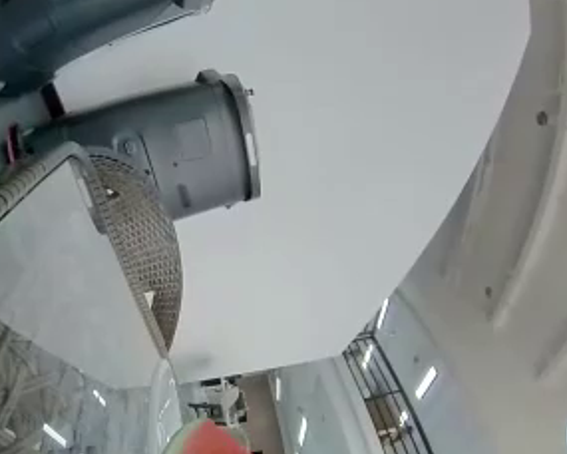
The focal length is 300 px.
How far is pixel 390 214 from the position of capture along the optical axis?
8.285ft

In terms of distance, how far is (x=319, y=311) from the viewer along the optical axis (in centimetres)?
280.2

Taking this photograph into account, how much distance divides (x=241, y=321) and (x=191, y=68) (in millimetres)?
1968

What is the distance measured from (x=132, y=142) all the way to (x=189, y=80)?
31.07 inches

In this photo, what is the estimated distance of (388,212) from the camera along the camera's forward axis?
8.229 ft

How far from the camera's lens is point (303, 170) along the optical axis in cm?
213.5

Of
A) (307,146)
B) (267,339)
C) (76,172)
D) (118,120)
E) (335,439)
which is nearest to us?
(76,172)

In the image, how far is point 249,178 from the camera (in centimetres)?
125.5

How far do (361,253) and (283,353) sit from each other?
122.4 centimetres

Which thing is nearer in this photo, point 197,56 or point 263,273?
point 197,56

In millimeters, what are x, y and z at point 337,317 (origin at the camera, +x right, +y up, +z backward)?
(535, -821, -2923)

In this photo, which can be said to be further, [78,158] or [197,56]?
[197,56]

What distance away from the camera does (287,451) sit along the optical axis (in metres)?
5.67

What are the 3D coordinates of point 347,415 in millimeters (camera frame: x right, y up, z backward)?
(1140, -2646, -4153)

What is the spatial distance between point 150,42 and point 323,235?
5.576 feet

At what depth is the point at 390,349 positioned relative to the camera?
26.008 feet

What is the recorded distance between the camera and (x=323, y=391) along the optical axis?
15.408ft

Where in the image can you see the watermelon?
(215, 445)
